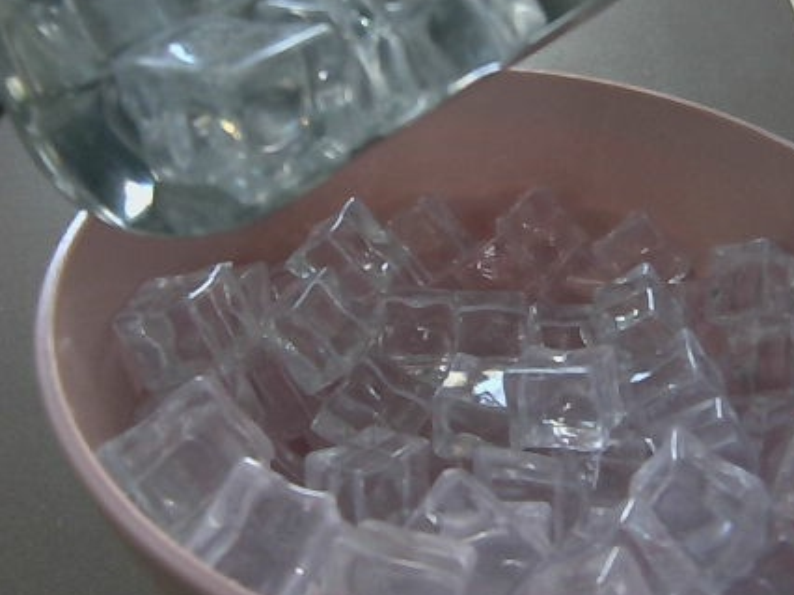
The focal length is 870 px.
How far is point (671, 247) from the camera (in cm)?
27.3
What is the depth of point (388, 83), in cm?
16.1
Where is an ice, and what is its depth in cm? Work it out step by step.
Position in the image: (170, 461)
Edges: (151, 412), (216, 489)
Apparent size = √((216 − 151)² + (489 − 412)²) = 101 px
Real size ≈ 2.1 cm
Depth = focal length × real size ÷ apparent size = 870 × 2.1 ÷ 101 = 18.1 cm
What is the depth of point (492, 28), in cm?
16.1
